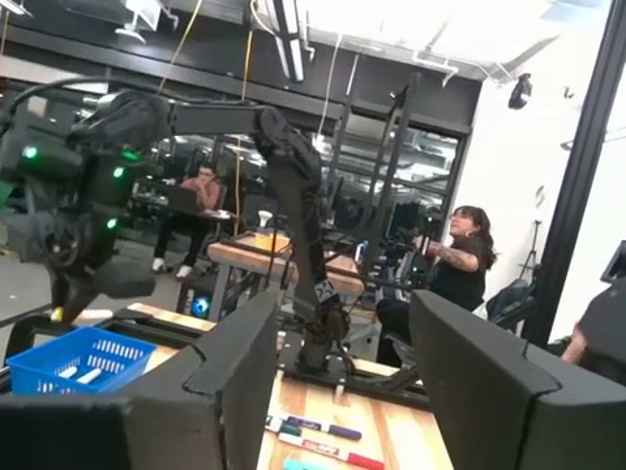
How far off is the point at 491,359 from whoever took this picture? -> 0.07 metres.
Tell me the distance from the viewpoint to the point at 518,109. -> 4.47 metres.
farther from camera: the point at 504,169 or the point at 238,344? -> The point at 504,169.
